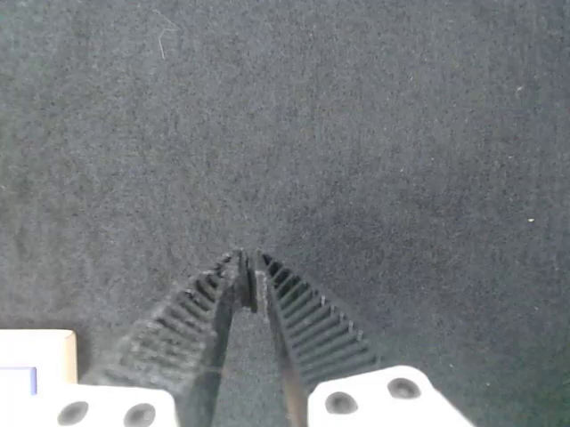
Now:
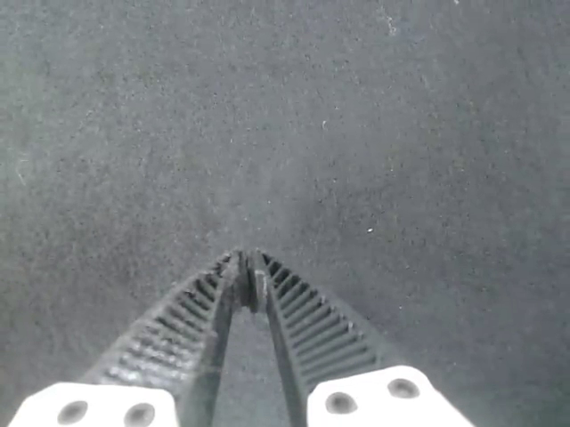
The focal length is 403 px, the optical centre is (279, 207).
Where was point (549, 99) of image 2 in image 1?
out of view
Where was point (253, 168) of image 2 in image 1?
[426, 117]
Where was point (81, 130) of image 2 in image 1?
[243, 14]
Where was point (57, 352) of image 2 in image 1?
[157, 256]
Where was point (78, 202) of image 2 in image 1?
[220, 98]
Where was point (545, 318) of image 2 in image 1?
out of view
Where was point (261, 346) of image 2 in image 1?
[379, 308]
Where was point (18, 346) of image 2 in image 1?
[113, 238]
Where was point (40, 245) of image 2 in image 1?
[164, 134]
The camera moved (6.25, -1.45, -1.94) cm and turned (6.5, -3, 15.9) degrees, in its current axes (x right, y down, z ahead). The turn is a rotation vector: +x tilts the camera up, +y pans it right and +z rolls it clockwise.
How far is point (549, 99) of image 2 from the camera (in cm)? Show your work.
Match in image 1: out of view, so can't triangulate
Depth ≈ 16.0 cm
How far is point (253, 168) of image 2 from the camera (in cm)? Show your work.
Match in image 1: (426, 117)
Lens distortion: small
Without the rotation = (426, 117) rotated by (-6.5, 3, -15.9) degrees = (422, 123)
Parallax in x = 422 - 253 = 169 px
Pixels from centre = 422 - 279 = 143 px
Depth = (focal length × move right - pixels from centre × move ahead) / parallax = (403 × 6.25 - 143 × (-1.94)) / 169 = (2518.75 - (-277.42)) / 169 = 2796.17 / 169 = 16.5 cm
